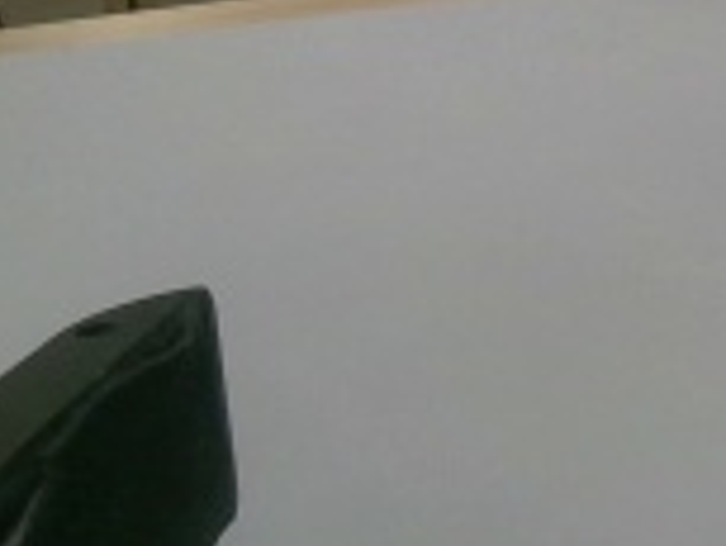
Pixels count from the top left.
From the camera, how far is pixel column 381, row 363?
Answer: ~26.9 cm
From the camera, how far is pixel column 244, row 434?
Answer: ~25.0 cm
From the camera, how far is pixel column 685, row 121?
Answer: ~38.1 cm
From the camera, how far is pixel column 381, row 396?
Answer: ~25.8 cm
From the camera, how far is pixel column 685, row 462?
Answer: ~23.1 cm
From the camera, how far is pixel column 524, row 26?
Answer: ~45.8 cm
